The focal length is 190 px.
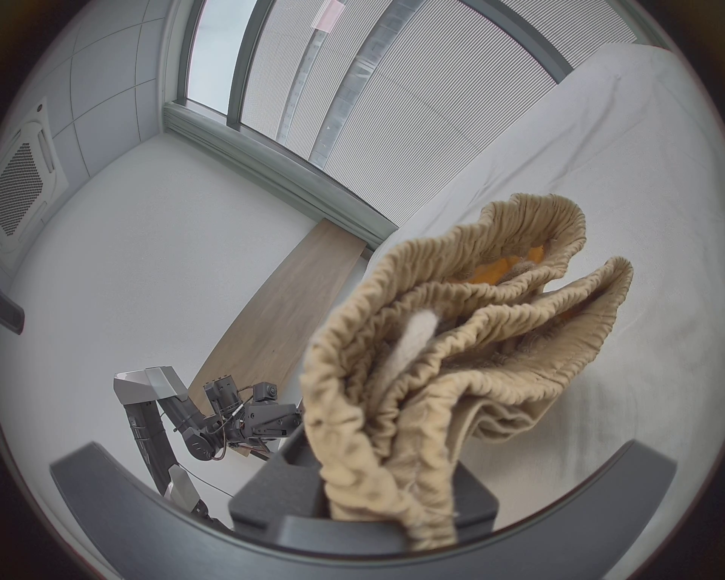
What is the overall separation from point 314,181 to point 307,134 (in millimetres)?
345

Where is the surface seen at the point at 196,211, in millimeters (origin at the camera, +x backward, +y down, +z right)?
(-1005, -529, -1102)

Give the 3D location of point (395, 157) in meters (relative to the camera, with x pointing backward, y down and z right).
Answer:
(-0.999, -0.779, 0.194)

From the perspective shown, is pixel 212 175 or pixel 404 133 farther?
pixel 212 175

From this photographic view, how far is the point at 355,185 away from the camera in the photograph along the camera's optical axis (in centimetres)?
124.0

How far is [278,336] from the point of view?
0.944 meters

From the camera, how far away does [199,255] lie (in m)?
0.941

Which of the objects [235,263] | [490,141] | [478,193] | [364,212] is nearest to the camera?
[478,193]

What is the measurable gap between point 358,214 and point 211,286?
1018mm

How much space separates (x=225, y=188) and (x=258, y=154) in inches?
13.81

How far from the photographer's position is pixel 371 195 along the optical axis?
49.21 inches

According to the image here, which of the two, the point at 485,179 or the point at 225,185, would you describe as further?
the point at 225,185

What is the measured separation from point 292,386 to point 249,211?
3.814 feet

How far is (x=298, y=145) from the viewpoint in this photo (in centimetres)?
115.1

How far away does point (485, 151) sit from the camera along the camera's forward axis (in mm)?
663

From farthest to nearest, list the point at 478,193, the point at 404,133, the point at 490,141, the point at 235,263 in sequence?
the point at 235,263, the point at 404,133, the point at 490,141, the point at 478,193

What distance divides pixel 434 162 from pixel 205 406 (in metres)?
1.688

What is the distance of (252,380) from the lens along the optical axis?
2.619 ft

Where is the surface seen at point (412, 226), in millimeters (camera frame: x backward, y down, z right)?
(-985, -341, 269)

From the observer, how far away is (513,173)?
388 mm

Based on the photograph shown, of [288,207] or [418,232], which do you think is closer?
[418,232]

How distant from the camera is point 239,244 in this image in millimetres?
1087

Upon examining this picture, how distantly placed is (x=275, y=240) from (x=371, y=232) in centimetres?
66.6
